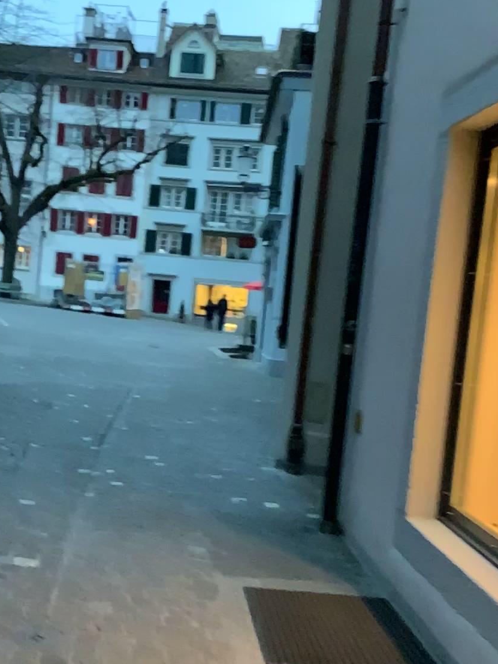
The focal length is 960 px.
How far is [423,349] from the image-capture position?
422 cm

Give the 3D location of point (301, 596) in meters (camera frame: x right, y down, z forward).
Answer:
(0.23, 1.14, 4.10)

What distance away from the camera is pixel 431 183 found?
4288 mm

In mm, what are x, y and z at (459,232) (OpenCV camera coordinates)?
(893, -422, 4175)

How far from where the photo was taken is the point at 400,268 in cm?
456

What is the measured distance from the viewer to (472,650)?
3.15 meters

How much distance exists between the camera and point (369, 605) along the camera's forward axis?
13.5ft

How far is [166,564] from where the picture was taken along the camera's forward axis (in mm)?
4343

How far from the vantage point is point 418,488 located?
4.25 m

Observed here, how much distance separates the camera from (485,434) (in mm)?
4214

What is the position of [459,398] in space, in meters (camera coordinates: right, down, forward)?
(0.91, 0.29, 4.23)

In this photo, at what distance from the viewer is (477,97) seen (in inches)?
145
